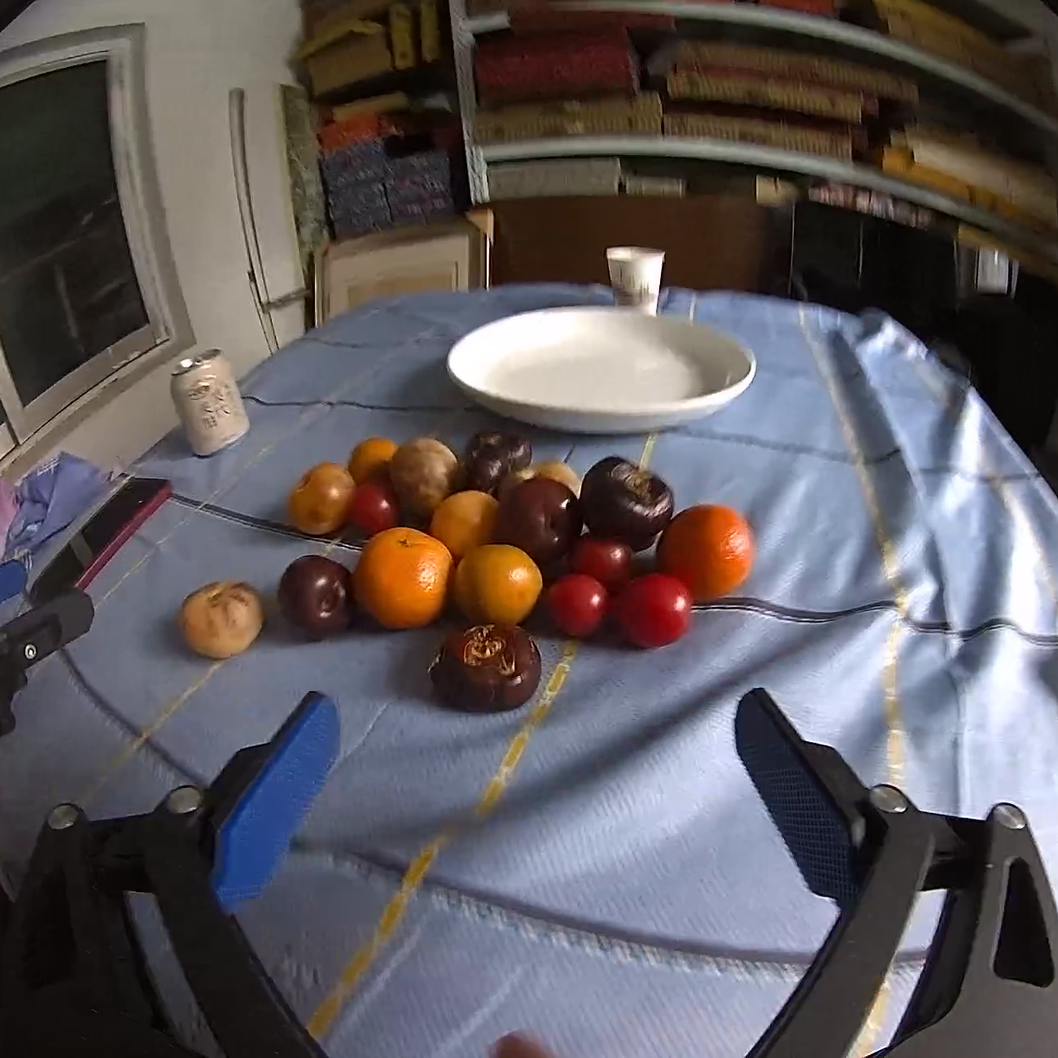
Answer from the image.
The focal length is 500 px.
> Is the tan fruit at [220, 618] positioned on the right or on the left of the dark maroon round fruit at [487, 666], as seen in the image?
left
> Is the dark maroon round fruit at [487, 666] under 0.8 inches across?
no
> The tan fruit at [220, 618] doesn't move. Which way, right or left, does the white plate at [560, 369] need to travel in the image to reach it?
left
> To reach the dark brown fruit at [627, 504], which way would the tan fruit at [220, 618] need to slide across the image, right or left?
right
